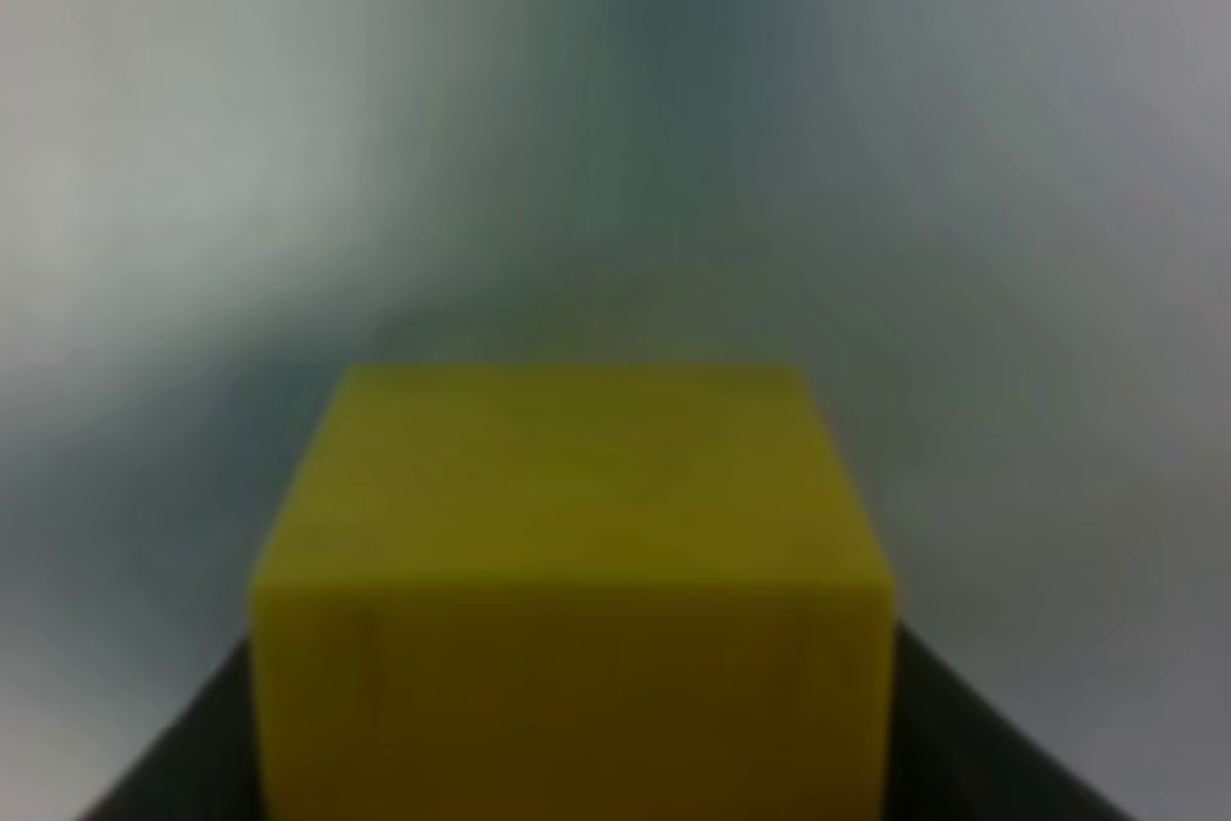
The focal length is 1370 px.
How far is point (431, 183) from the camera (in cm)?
12.4
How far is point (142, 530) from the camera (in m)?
0.132
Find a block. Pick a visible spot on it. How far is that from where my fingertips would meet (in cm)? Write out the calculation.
Where the fingertips would meet: pixel (550, 687), depth ≈ 12.0 cm
Block: pixel (571, 605), depth ≈ 8.6 cm
Forward = object depth - fingertip depth = 8.6 - 12.0 = -3.4 cm
Right of the fingertips ≈ 0.0 cm
Down from the fingertips ≈ -1.4 cm
Total distance = sqrt(forward^2 + right^2 + down^2) = sqrt((-3.4)^2 + 0.0^2 + (-1.4)^2) = 3.7 cm
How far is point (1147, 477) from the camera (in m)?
0.129
